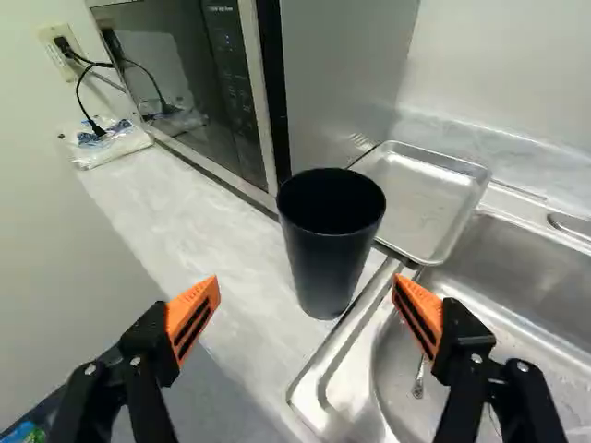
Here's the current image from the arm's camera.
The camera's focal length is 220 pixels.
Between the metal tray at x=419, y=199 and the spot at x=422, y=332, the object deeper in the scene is the metal tray at x=419, y=199.
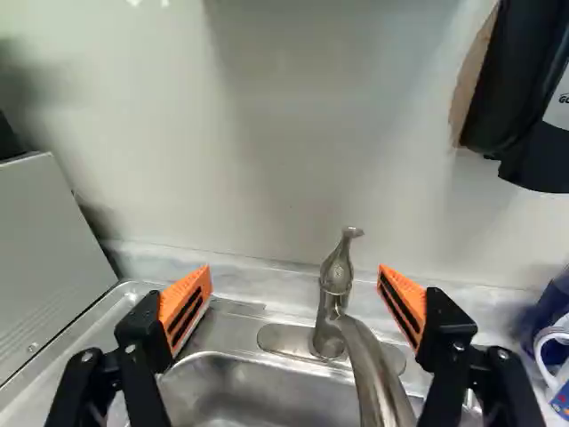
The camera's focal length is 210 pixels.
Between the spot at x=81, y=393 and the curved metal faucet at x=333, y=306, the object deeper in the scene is the curved metal faucet at x=333, y=306.
